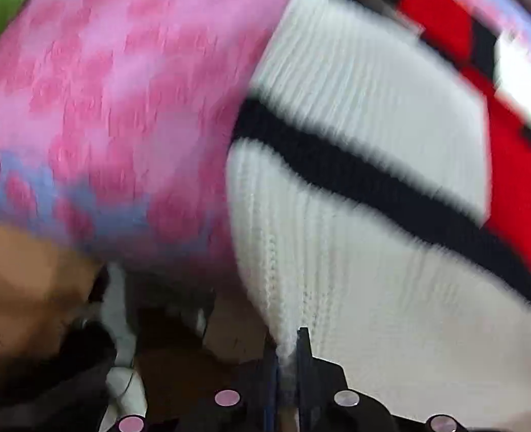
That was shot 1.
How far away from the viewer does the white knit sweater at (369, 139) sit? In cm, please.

That's 18.8 centimetres.

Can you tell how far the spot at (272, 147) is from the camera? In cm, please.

Roughly 15.5 centimetres.

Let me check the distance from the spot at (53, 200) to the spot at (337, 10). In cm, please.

About 25.9 centimetres apart.

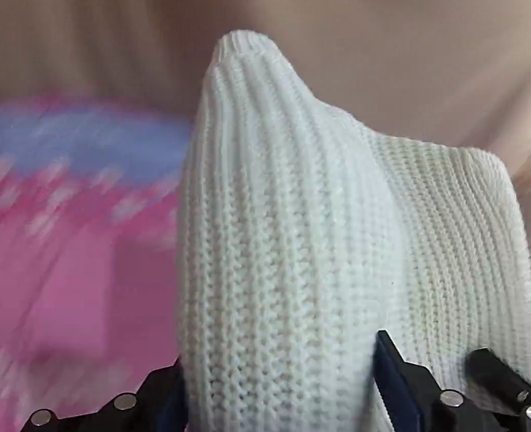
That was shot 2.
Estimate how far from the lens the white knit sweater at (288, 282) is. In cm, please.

Somewhere near 9.2 centimetres.

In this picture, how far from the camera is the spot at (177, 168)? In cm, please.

It's about 53.5 centimetres away.

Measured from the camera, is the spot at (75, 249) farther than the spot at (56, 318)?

yes

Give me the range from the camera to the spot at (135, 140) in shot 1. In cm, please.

Estimated at 17.5 centimetres.

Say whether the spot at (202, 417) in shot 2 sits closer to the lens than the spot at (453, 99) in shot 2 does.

yes

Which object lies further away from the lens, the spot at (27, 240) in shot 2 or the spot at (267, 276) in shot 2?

the spot at (27, 240) in shot 2

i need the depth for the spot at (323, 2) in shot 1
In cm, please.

22.0 centimetres.

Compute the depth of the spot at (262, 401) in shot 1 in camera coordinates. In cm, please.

Somewhere near 7.0 centimetres.

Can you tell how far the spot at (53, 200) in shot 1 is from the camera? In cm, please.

16.9 centimetres from the camera.

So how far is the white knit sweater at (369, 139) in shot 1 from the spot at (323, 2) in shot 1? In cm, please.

Roughly 13.9 centimetres.

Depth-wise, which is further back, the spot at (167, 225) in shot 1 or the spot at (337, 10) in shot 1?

The spot at (337, 10) in shot 1 is further away.

